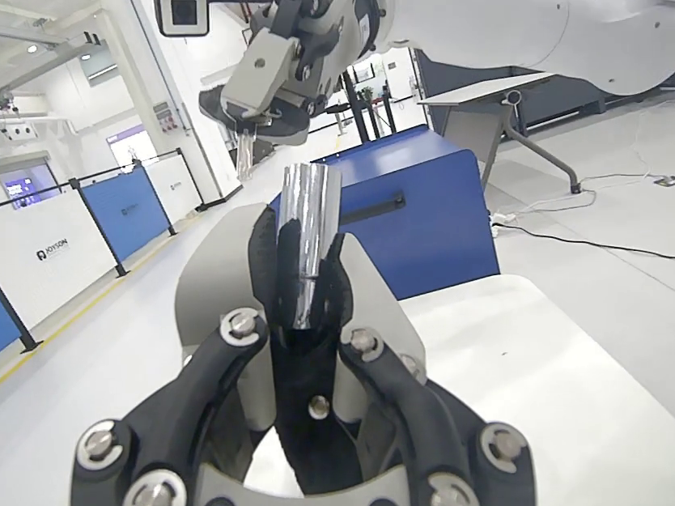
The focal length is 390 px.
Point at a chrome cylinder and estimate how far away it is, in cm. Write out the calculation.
Pixel: (309, 203)
Endpoints: (298, 329), (314, 164)
Span in pixels = sqrt((314 - 298)**2 + (329 - 164)**2) = 166 px
True span ~ 5.2 cm
Distance from the camera = focal length * true span / span in pixels = 390 * 5.2 / 166 = 12.2 cm
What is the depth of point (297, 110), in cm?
21.4
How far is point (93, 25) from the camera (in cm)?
522.7
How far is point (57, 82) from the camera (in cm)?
588.0
